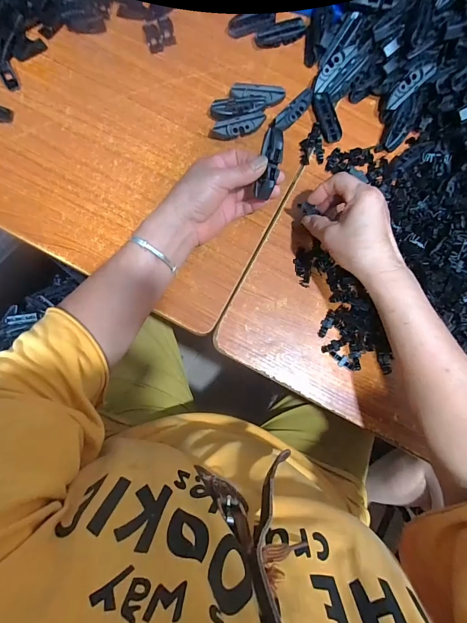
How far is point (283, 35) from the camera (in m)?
0.44
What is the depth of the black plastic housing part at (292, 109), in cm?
43.1
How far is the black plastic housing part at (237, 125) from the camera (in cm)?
42.3
